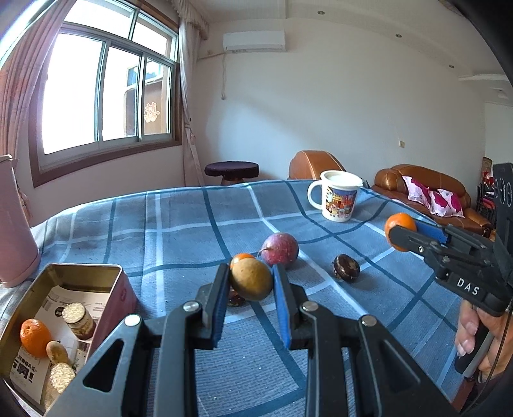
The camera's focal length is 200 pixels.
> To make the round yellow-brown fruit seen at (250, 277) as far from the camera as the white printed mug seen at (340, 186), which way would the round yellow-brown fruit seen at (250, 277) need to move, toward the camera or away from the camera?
away from the camera
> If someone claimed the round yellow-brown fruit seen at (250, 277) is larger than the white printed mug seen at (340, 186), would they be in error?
yes
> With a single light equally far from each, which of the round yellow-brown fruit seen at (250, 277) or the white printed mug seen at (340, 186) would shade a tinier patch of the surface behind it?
the round yellow-brown fruit
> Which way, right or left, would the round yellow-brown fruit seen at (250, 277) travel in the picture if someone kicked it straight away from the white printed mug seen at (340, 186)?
left
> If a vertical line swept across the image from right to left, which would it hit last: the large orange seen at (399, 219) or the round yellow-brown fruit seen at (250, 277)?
the round yellow-brown fruit
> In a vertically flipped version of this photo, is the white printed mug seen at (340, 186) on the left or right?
right
